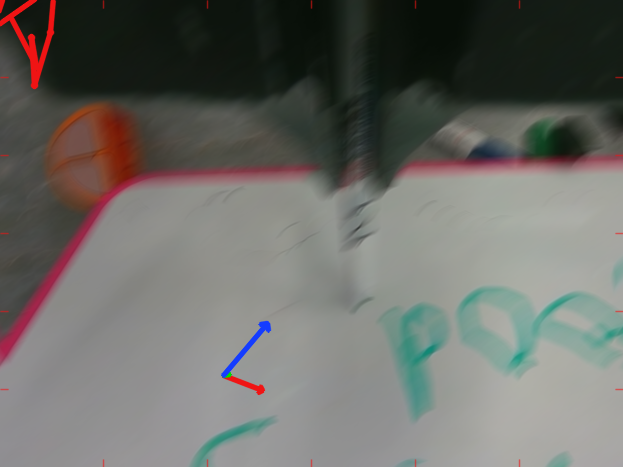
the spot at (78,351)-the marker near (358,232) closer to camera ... marker near (358,232)
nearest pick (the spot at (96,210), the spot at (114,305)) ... spot at (114,305)
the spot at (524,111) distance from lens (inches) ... 10.5
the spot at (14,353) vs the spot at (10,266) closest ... spot at (14,353)
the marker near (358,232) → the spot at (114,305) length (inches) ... 4.6
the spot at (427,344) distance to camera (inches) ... 6.4
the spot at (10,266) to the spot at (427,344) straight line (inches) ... 11.5
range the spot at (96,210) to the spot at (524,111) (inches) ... 10.7
